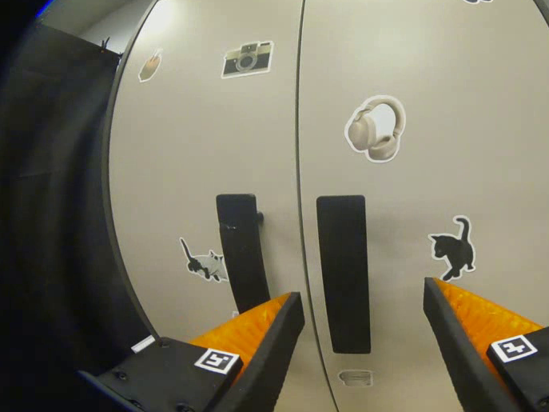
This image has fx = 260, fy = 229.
Operator: What's the 3D distance point <471, 265> to point <546, 246>? Answer in a sentence.
Robot: I'd say 0.083 m.
Operator: What's the spatial distance between point <479, 226> and point <447, 31>? Tell me briefly.
Robot: Around 0.193 m.
Operator: distance from camera to point <546, 246>? Tell me briefly.
Robot: 0.127 m.
Operator: Tell me how far it is between point <349, 258> and point <426, 8>. Tell me briefly.
Robot: 0.250 m or so.
